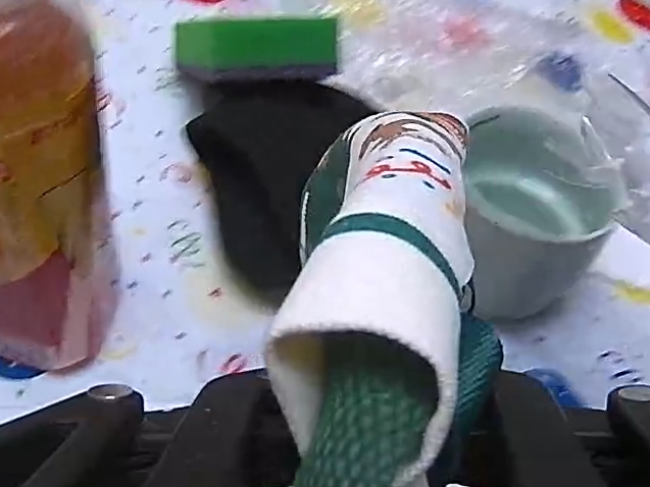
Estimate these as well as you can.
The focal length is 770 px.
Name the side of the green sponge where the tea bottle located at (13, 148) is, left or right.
Left
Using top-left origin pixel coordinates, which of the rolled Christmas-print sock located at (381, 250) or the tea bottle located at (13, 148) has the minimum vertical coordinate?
The tea bottle
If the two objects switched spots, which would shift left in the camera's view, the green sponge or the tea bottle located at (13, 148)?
The green sponge
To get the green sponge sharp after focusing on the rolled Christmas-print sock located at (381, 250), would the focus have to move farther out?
Yes
